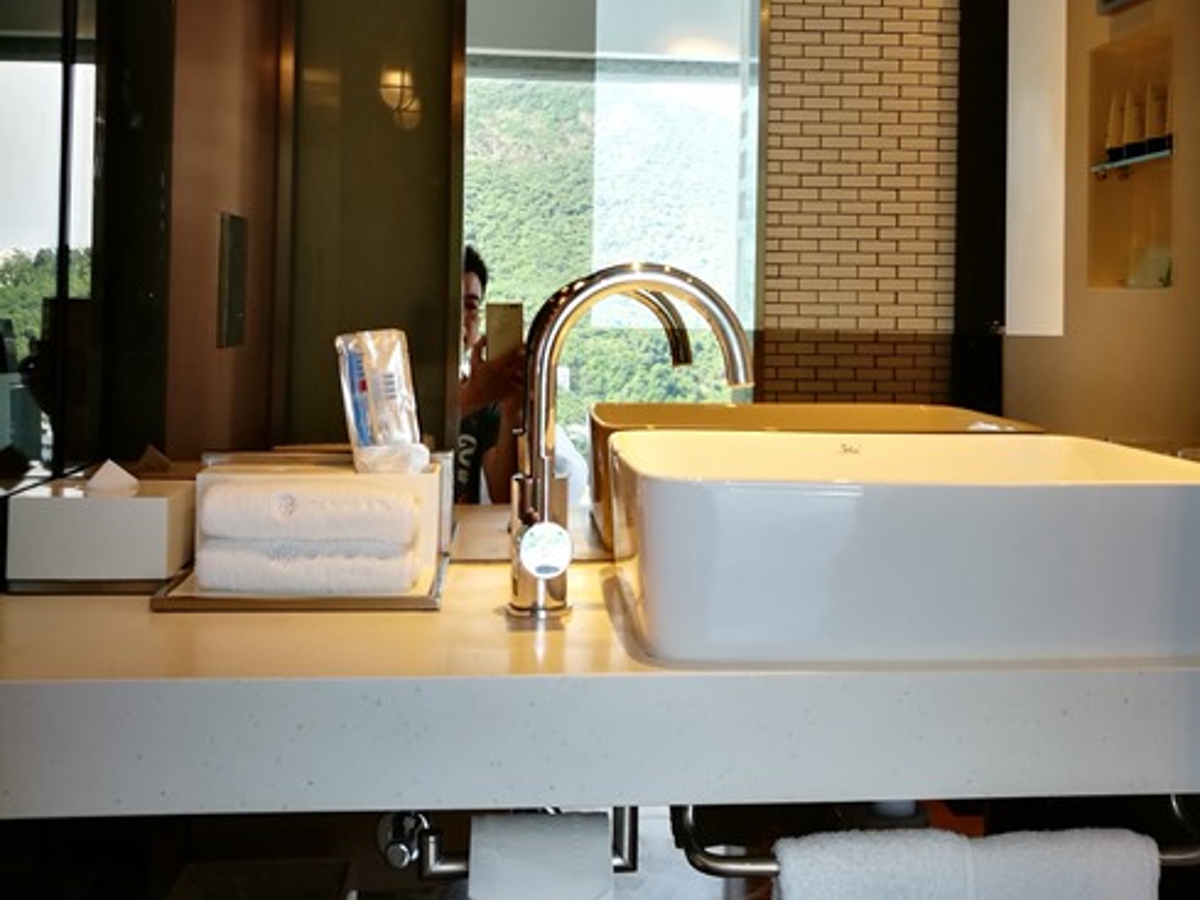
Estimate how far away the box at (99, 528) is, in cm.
126.1
